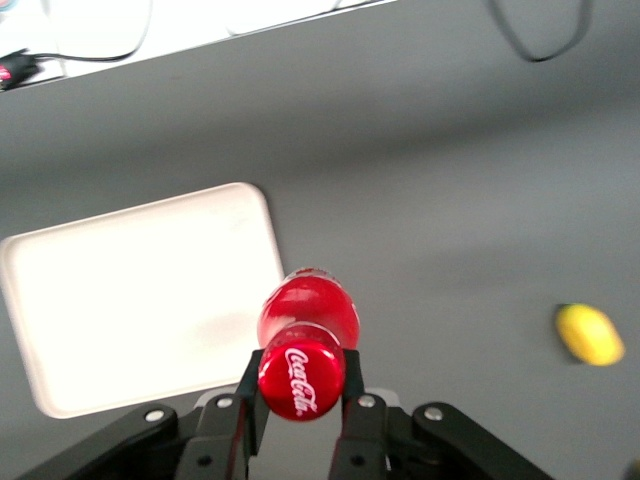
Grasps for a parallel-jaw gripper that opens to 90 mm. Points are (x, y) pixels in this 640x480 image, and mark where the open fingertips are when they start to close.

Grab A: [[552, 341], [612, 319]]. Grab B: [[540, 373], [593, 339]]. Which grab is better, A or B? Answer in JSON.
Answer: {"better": "A", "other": "finger_hits_object"}

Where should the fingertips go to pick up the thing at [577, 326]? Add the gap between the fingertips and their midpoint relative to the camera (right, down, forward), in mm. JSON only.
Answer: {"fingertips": [[552, 340], [613, 321]], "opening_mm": 84, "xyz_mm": [340, 119, 502]}

